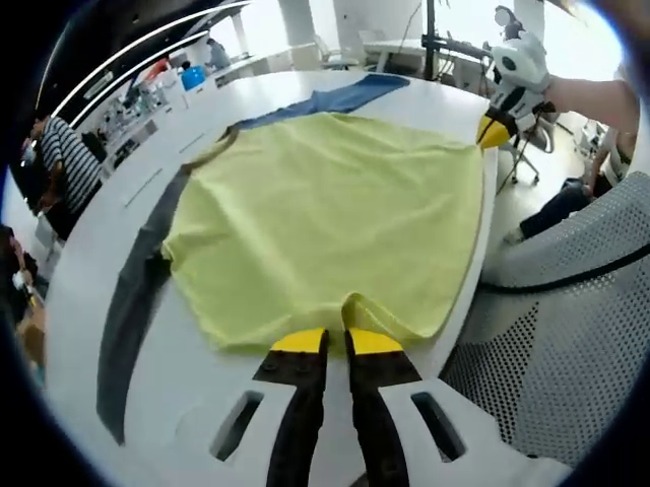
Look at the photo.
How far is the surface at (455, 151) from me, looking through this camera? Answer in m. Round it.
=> 0.22 metres
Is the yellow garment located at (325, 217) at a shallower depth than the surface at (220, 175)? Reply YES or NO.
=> YES
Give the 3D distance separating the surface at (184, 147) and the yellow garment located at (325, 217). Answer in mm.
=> 431 millimetres
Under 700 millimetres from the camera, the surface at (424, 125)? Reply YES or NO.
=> YES
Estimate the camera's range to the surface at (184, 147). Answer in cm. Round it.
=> 37 centimetres
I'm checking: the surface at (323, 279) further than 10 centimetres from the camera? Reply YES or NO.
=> YES
